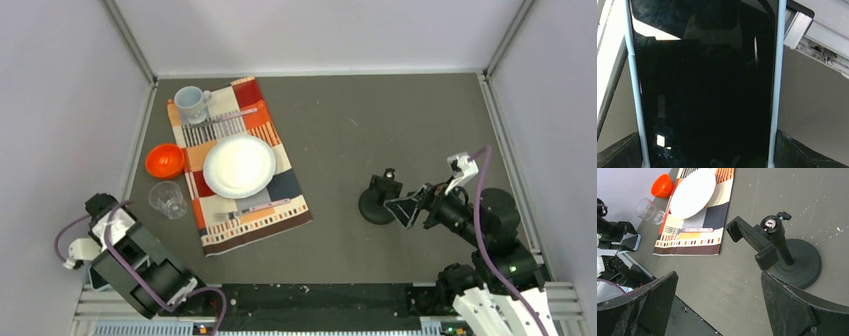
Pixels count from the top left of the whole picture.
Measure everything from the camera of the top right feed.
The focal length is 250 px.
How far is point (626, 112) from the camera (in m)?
0.146
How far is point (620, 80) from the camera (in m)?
0.139
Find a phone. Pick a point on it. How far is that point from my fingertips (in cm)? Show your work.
Where the fingertips would meet: pixel (706, 137), depth: about 14.9 cm
Phone: pixel (705, 79), depth: about 12.4 cm
Forward = object depth - fingertip depth = 12.4 - 14.9 = -2.5 cm
Right of the fingertips: about -0.1 cm
Down from the fingertips: about -3.2 cm
Distance = sqrt(forward^2 + right^2 + down^2) = sqrt((-2.5)^2 + (-0.1)^2 + (-3.2)^2) = 4.1 cm
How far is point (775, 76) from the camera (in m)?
0.124
